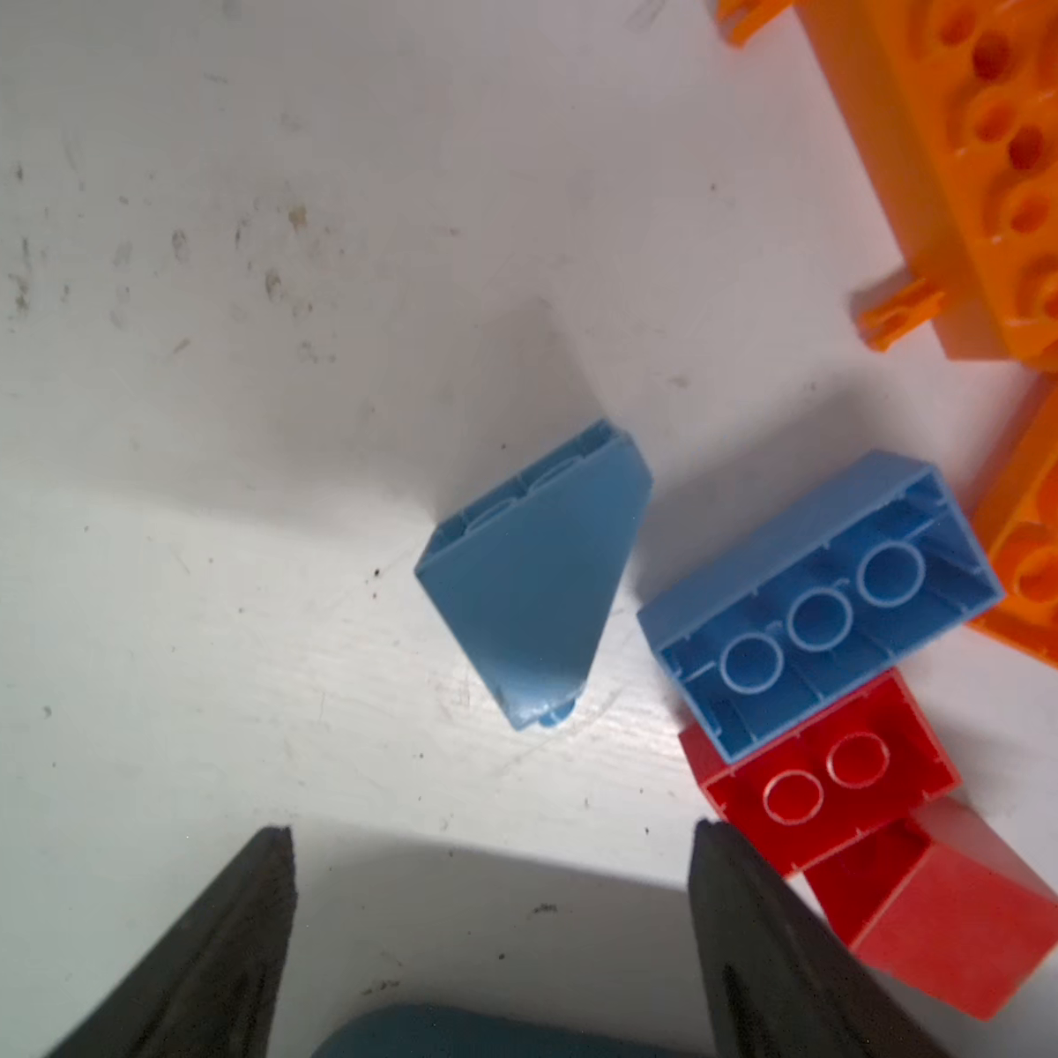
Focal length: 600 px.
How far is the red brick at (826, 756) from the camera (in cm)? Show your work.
Physical size ≈ 4.8 cm
Endpoints: (718, 813), (919, 708)
Size in pixels = sqrt((919 - 718)^2 + (813 - 708)^2) = 227 px
Depth = focal length * physical size / size in pixels = 600 * 4.8 / 227 = 12.7 cm
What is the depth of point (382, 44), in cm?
12.1
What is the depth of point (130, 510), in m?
0.15
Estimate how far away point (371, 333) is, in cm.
13.4
